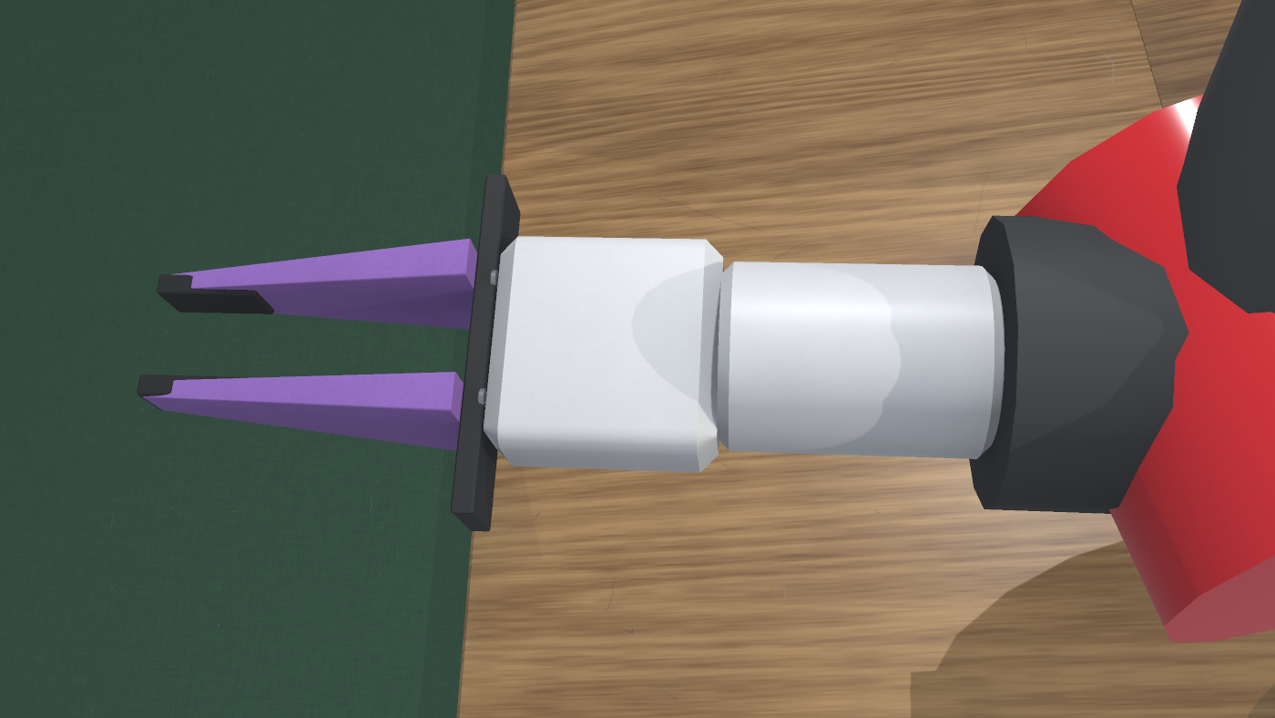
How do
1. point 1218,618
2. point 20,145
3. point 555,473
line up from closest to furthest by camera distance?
1. point 1218,618
2. point 555,473
3. point 20,145

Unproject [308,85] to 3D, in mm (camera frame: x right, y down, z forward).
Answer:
(-452, -375, 1719)

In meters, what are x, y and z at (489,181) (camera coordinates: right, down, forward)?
(-0.041, -0.050, 0.351)

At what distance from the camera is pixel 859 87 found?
1.923 ft

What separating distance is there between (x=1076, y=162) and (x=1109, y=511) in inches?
3.57

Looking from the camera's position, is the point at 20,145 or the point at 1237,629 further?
the point at 20,145

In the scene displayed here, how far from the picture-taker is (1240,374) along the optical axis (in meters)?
0.28

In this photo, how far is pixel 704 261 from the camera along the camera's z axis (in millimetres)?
336

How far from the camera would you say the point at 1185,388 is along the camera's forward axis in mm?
290

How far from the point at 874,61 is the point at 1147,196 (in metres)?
0.30

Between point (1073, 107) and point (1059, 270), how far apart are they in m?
0.28

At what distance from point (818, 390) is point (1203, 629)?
117 mm

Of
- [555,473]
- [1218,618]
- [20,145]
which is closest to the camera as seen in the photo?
[1218,618]

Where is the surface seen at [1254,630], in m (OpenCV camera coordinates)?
(0.167, 0.073, 0.338)

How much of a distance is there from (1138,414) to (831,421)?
73 mm

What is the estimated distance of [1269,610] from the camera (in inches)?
12.58

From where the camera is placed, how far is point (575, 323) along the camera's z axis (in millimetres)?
333

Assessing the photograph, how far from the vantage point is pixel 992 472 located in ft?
1.06

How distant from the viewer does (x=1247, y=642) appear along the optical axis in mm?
444

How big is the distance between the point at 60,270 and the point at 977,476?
1.60 m

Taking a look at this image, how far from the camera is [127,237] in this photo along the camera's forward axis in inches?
65.94

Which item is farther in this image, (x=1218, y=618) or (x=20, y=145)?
(x=20, y=145)
